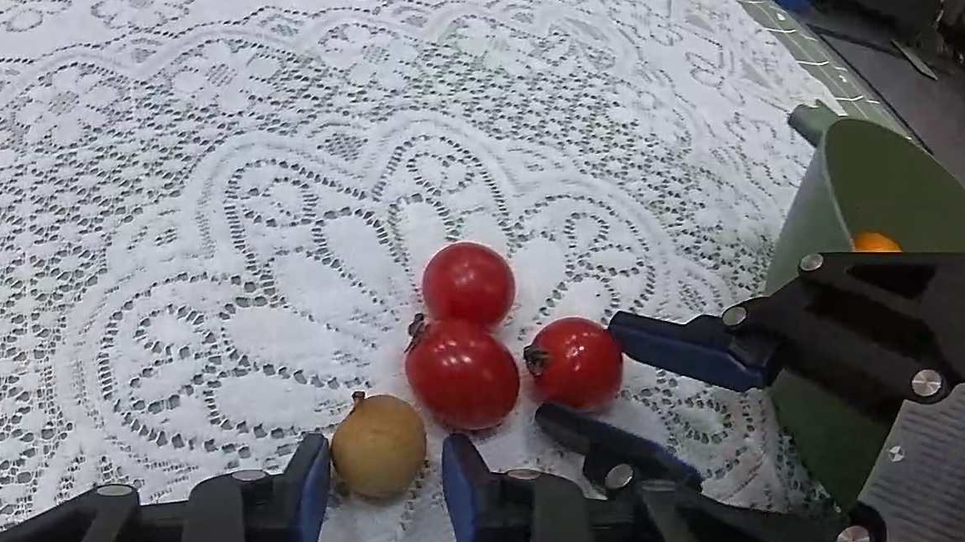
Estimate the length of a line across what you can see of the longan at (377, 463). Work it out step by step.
Actual size ≈ 2.8 cm
Edges: (375, 501), (382, 394)
Apparent size = sqrt((382 - 375)^2 + (501 - 394)^2) = 107 px
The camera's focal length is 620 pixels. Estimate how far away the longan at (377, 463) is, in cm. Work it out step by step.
Depth = focal length * actual size / apparent size = 620 * 2.8 / 107 = 16.2 cm
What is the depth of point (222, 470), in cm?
16.3
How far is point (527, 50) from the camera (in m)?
0.32
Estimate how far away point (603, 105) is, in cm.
30.2
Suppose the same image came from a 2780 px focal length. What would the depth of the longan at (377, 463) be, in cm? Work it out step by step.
Depth = focal length * actual size / apparent size = 2780 * 2.8 / 107 = 72.7 cm
